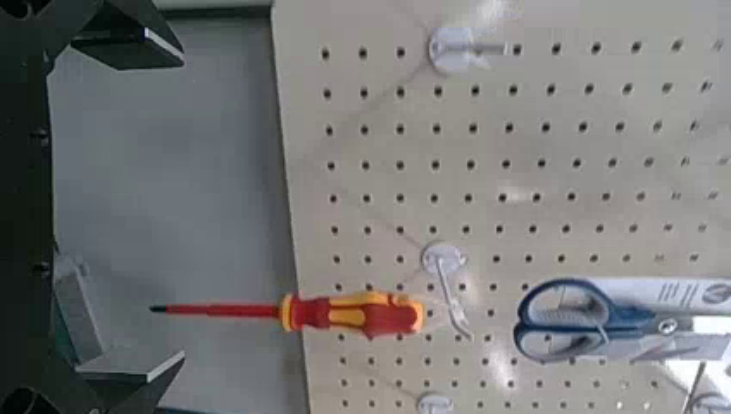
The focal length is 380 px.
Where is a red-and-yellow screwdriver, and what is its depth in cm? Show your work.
Location: (380, 314)
Edges: (287, 295), (287, 330)
Span in pixels = 330 - 295 = 35 px
True span: about 2.4 cm
Depth = focal length * true span / span in pixels = 380 * 2.4 / 35 = 26.1 cm
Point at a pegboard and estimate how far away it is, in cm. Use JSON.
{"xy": [547, 159], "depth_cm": 30.4}
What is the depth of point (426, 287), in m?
0.349
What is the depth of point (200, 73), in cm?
32.0
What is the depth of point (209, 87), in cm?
32.3
